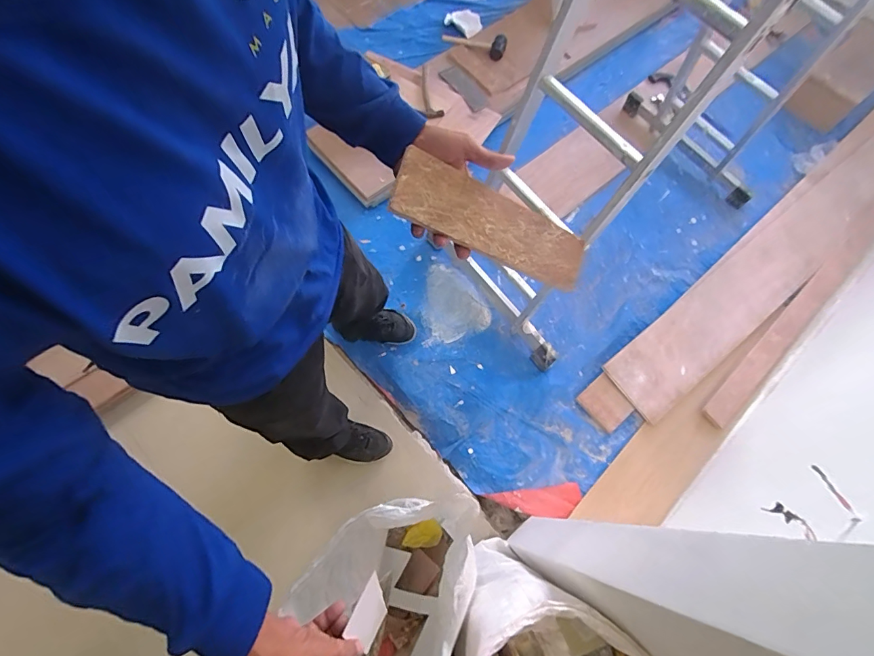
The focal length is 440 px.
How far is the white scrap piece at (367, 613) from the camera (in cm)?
55.1
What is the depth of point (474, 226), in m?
0.57
